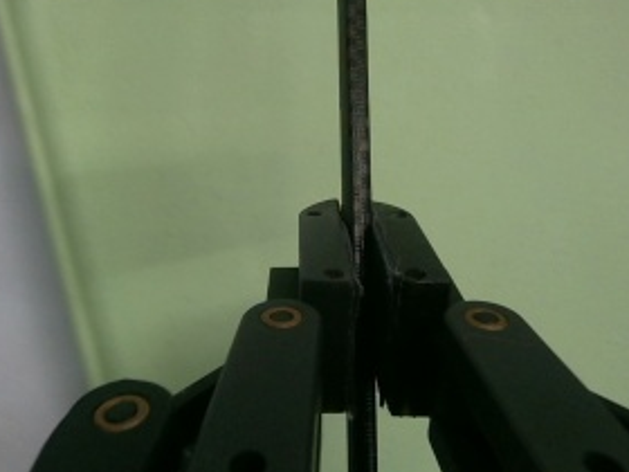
Q1. Would you say the chopstick at pixel column 356, row 102 sits under 200 mm away from the camera?
A1. Yes.

Q2. Report the depth value at point column 479, row 338. Use mm. Tell me briefly.
A2. That's 71 mm.

Q3. How far away does point column 524, row 28 sit from the point where this was shot, in mm? Tell me briefly.
A3. That's 232 mm.

Q4. How far back from the lens is the tray at pixel column 549, row 113, in mm? Tell me briefly.
A4. Close to 226 mm.

Q5. Which of point column 221, row 223 and point column 317, row 252 is at the front, depth-wise? Tell me briefly.
A5. Point column 317, row 252 is closer.

Q6. Is it the case that point column 216, row 131 lies farther from the camera than point column 50, row 180?
A6. Yes.

Q7. Find the depth of point column 436, row 432. Use mm. Tell me briefly.
A7. Roughly 79 mm.

